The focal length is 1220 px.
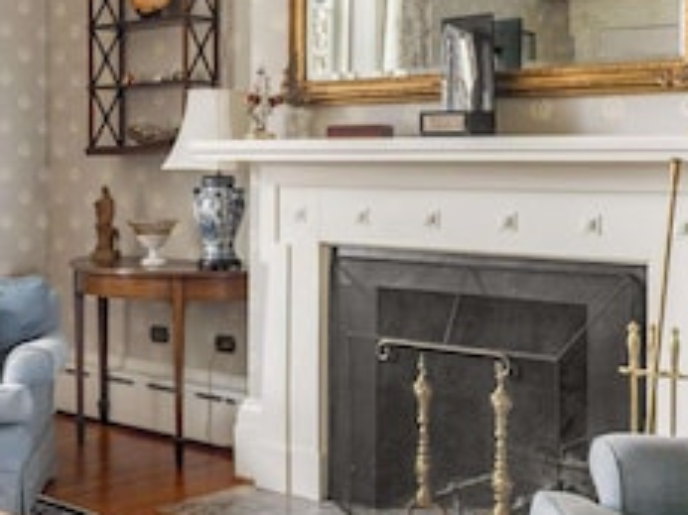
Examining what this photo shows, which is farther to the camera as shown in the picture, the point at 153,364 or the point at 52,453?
the point at 153,364

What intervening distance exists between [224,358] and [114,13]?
66.1 inches

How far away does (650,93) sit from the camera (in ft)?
12.4

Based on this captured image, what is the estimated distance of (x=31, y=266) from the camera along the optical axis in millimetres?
5864

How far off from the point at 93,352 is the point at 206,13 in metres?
1.73

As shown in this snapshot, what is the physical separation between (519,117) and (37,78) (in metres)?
2.74

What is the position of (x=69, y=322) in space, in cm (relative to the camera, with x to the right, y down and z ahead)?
(-135, 32, 590)

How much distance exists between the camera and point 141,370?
5.55m

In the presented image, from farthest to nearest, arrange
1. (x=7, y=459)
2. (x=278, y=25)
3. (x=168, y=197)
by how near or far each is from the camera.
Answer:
(x=168, y=197), (x=278, y=25), (x=7, y=459)

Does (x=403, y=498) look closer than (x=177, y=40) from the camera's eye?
Yes

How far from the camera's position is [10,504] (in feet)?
12.5

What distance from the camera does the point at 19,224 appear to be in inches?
228

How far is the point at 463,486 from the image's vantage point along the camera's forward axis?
4.25m

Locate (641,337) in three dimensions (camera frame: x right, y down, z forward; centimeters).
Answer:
(87, 23, 378)

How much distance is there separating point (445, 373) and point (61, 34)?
9.03 feet

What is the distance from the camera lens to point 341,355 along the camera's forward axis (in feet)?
14.6

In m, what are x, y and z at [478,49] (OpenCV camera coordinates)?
(0.43, -0.68, 4.02)

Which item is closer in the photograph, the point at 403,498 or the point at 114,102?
the point at 403,498

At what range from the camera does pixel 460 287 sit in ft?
13.7

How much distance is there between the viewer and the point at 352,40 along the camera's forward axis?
441 centimetres

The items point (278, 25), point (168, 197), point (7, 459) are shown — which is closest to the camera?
point (7, 459)

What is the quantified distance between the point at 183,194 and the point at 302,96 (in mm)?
1056

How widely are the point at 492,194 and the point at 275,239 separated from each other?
91 centimetres
